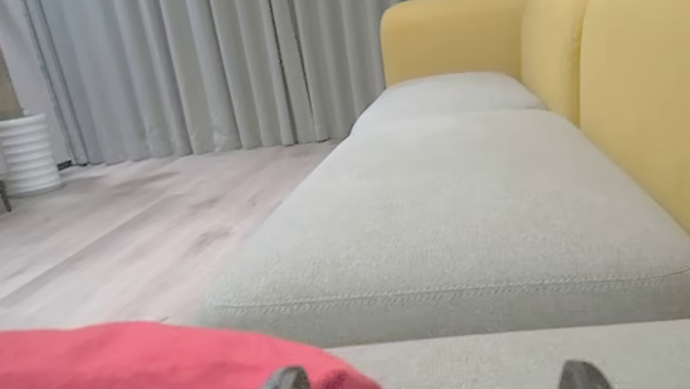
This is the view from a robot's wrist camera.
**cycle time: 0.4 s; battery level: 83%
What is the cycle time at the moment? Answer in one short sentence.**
The cycle time is 0.4 s.

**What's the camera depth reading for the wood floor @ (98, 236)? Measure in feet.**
7.9ft.

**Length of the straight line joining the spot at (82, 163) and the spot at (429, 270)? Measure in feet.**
12.8ft.

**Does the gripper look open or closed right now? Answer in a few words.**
It looks open.

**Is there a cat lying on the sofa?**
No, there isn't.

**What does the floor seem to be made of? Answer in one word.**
Wood

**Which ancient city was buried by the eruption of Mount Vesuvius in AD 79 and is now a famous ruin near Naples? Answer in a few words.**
Pompeii

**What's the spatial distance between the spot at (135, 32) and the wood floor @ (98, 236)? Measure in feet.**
6.1ft.

